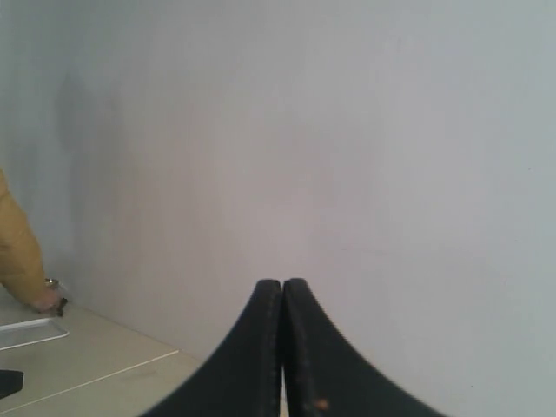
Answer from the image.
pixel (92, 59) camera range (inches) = 52.1
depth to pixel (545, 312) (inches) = 25.4
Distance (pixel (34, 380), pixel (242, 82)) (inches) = 33.2
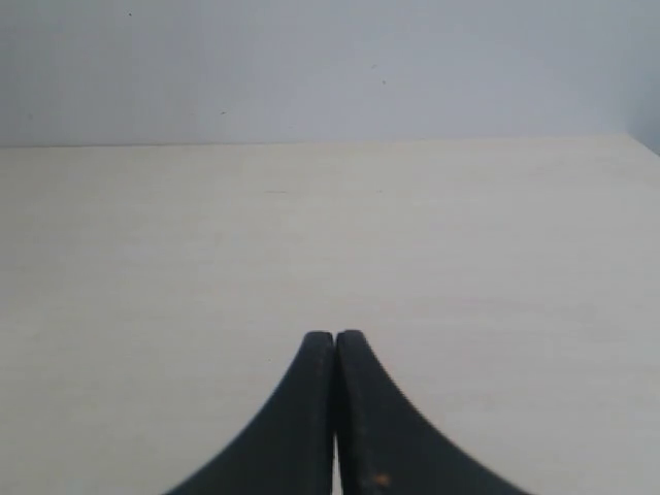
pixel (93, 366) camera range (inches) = 14.0
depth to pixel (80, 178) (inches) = 23.7
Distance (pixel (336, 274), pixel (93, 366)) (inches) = 7.8
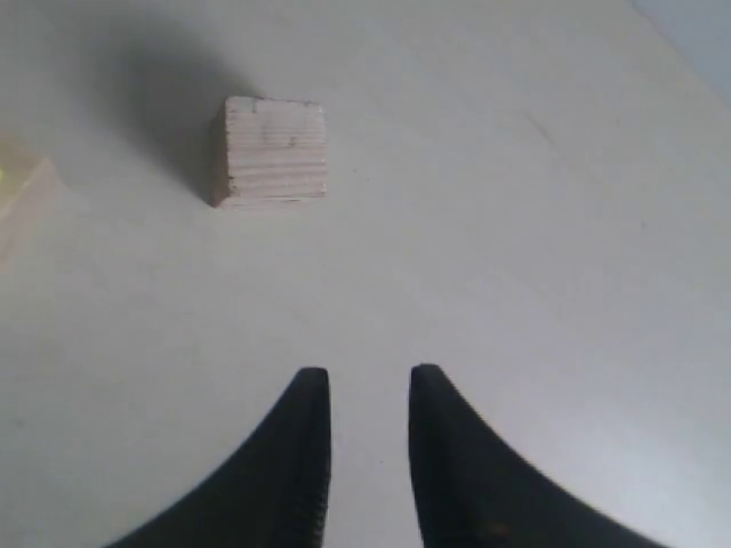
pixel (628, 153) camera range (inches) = 17.6
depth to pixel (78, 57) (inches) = 11.7
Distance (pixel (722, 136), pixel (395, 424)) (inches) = 15.0
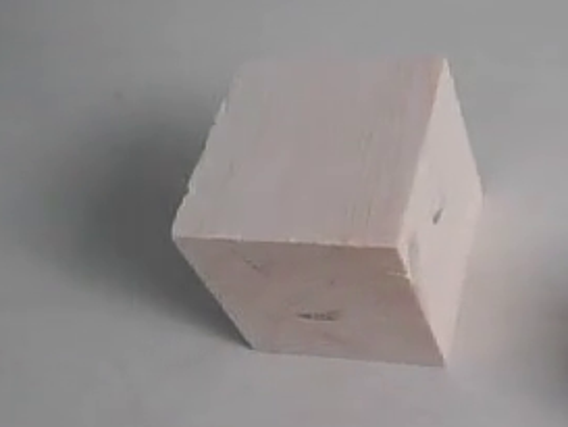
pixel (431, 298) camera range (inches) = 13.7
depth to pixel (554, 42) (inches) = 17.7
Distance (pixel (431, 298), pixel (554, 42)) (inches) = 6.4
